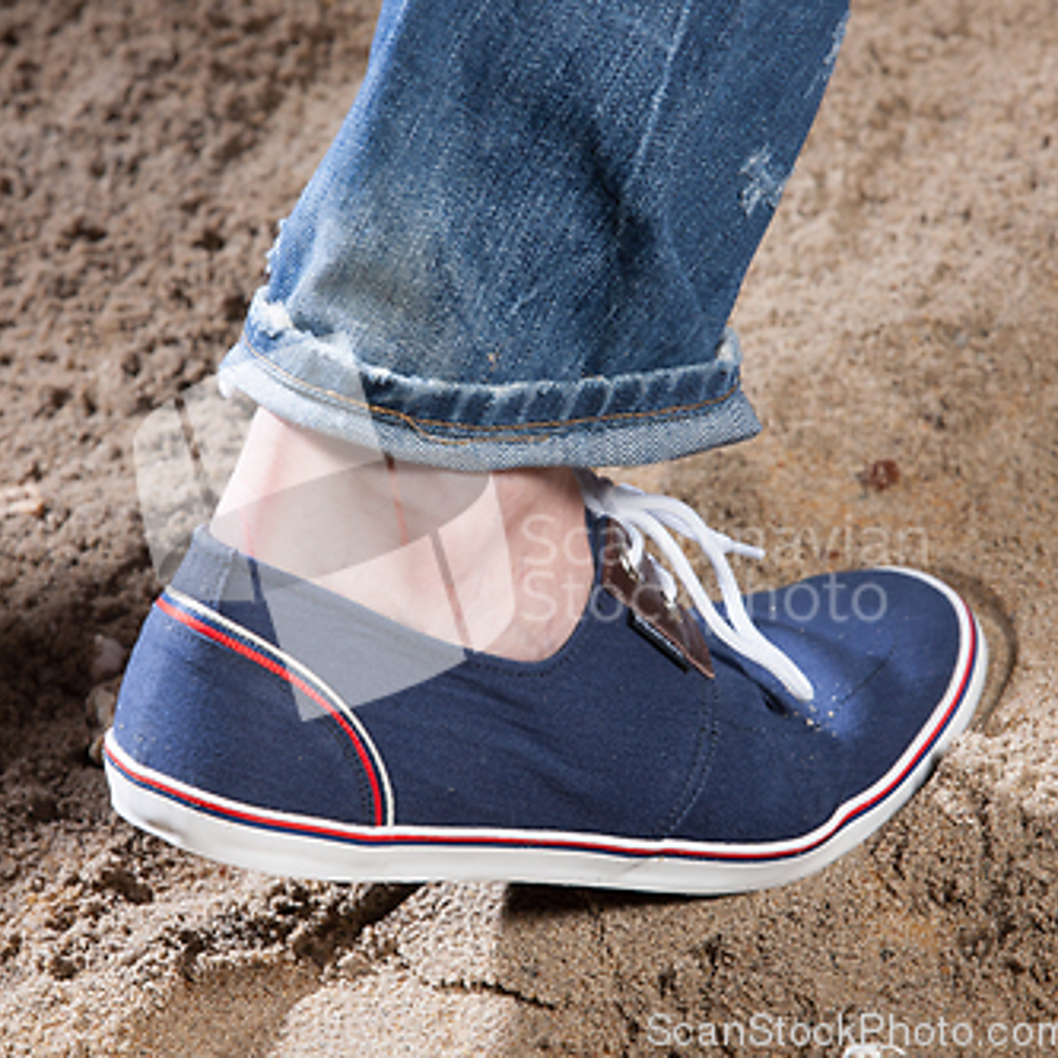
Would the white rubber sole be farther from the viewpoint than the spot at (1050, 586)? no
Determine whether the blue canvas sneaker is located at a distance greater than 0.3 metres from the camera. yes
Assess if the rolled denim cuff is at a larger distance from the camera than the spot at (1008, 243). no
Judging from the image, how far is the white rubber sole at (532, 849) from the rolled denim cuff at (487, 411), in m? 0.158
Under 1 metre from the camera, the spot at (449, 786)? yes
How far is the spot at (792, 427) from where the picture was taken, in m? 0.694
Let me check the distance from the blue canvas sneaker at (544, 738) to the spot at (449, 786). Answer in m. 0.035
